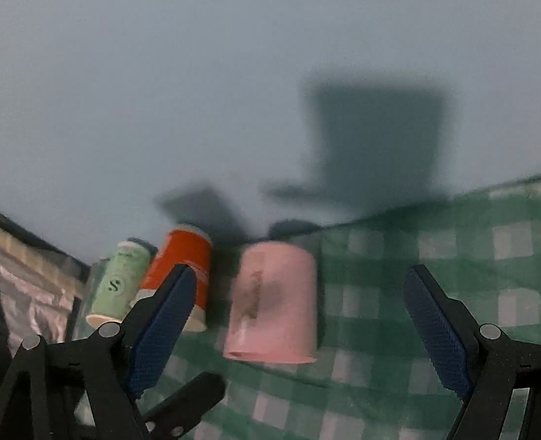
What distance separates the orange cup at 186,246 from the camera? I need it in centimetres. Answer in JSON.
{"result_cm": 33.2}
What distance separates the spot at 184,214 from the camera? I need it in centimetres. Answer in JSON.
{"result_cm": 34.2}
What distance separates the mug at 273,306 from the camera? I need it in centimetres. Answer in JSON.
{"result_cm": 22.0}
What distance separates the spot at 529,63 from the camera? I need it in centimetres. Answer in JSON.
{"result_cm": 11.3}
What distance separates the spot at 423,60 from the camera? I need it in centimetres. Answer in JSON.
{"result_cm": 13.8}
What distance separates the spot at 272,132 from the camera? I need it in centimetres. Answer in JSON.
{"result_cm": 21.2}
